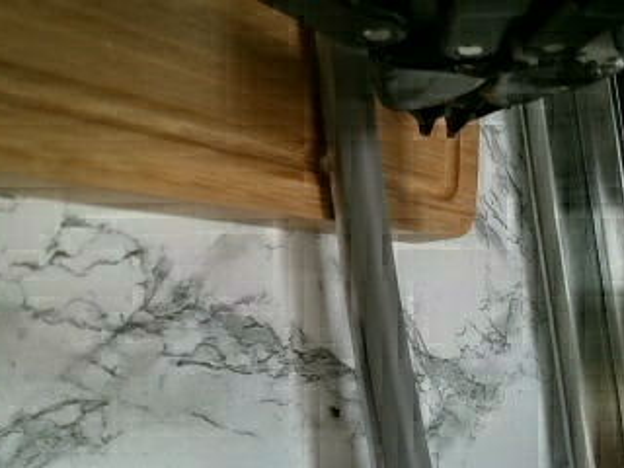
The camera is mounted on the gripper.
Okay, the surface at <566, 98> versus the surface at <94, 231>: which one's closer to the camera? surface at <94, 231>
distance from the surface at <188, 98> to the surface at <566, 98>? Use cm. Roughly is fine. 23
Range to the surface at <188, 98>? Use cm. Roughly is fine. 16
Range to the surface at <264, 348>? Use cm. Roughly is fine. 19
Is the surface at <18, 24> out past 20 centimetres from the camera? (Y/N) N.
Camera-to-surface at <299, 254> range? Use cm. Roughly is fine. 21
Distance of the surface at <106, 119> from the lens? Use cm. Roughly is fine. 14
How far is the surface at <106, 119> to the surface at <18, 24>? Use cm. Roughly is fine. 3
